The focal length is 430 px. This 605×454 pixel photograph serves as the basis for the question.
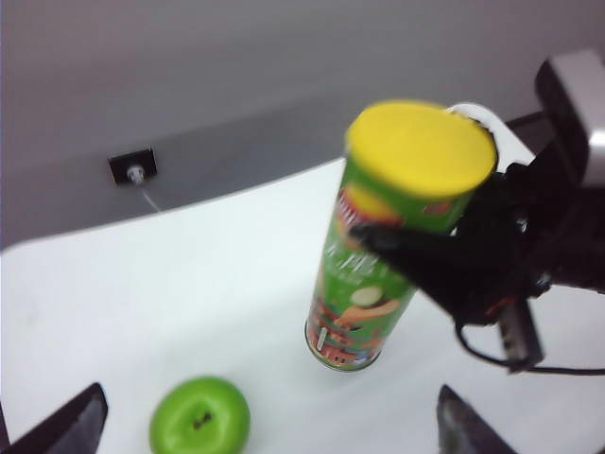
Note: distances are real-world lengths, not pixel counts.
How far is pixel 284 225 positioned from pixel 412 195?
1.076 ft

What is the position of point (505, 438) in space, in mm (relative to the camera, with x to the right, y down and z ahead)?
(194, 209, 429)

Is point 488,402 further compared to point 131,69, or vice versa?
point 131,69

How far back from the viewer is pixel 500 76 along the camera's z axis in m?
1.316

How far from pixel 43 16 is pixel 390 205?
0.602 m

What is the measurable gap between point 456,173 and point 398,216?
0.034 m

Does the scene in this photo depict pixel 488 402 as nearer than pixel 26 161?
Yes

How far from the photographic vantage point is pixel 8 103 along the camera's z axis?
657mm

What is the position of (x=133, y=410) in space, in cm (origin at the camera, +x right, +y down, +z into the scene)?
(-16.1, 16.6, 39.2)

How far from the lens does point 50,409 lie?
38.1 centimetres

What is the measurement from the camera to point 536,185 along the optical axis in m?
0.237

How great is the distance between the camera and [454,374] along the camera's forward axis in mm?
456

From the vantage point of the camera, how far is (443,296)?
0.227 meters

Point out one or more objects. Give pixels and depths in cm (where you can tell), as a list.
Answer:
- apple (200, 428): 33.5 cm
- bucket (373, 285): 26.0 cm
- thin cable (149, 200)
- desk (143, 303): 44.5 cm

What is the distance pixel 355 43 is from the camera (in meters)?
0.906

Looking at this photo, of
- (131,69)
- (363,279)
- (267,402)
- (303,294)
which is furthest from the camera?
(131,69)

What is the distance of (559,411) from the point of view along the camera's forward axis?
452 millimetres

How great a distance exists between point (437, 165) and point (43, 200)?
87.5 centimetres
